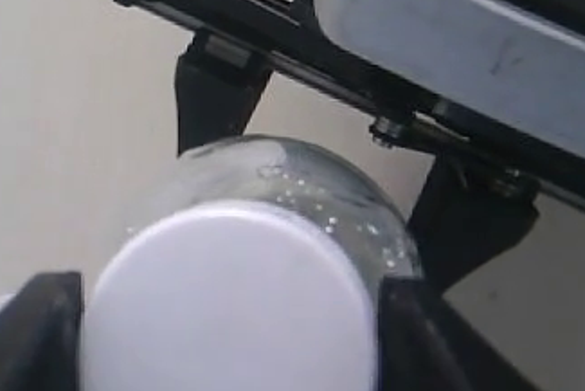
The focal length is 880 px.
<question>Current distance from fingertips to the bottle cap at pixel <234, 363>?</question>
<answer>13 millimeters.</answer>
